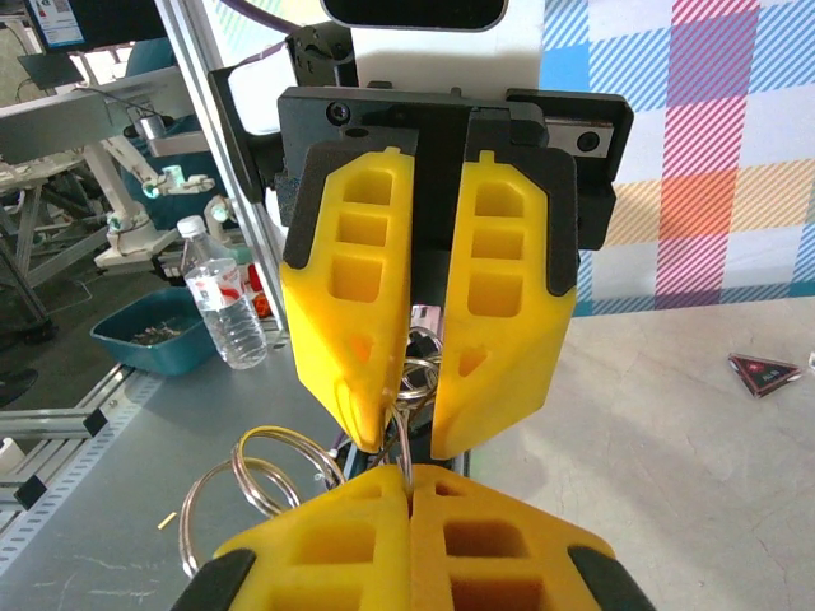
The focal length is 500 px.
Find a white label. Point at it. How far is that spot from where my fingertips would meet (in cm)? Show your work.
Where the fingertips would meet: at (409, 495), depth ≈ 9.3 cm
White label: at (217, 292), depth ≈ 67.1 cm
Forward = object depth - fingertip depth = 67.1 - 9.3 = 57.8 cm
Right of the fingertips ≈ -24.9 cm
Down from the fingertips ≈ -5.5 cm
Straight-line distance = √(forward² + right² + down²) = √(57.8² + (-24.9)² + (-5.5)²) = 63.2 cm
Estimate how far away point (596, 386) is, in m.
0.57
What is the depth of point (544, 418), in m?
0.54
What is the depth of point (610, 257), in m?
0.70
